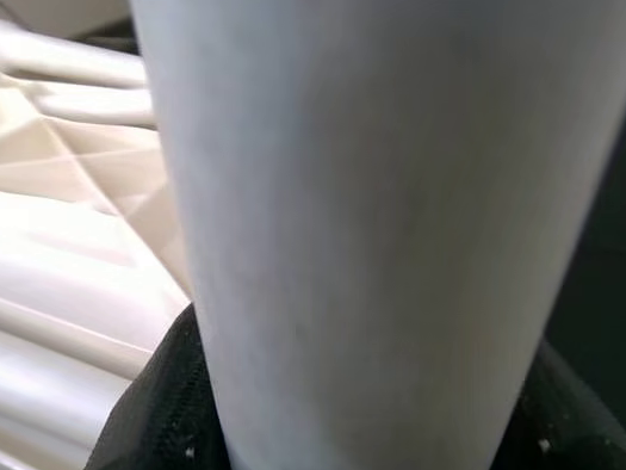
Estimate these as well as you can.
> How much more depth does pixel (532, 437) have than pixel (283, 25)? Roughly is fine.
About 2 centimeters
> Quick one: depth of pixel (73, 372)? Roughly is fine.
About 16 centimeters
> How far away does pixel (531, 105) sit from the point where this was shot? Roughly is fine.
About 4 centimeters
